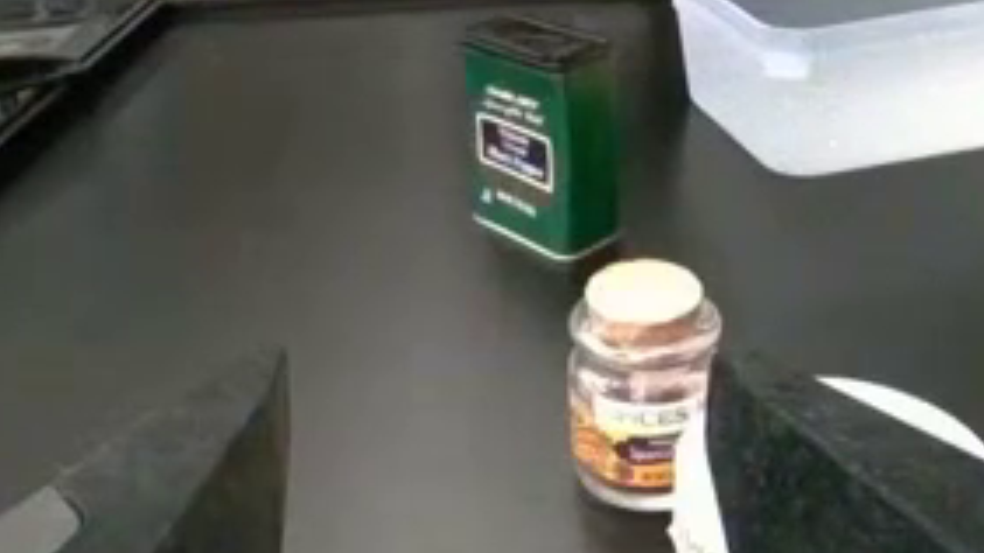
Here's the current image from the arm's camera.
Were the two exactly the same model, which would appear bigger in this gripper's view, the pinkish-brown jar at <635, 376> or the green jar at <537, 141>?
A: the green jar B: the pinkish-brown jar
B
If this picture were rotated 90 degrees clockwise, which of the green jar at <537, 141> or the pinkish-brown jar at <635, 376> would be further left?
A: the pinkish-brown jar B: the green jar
A
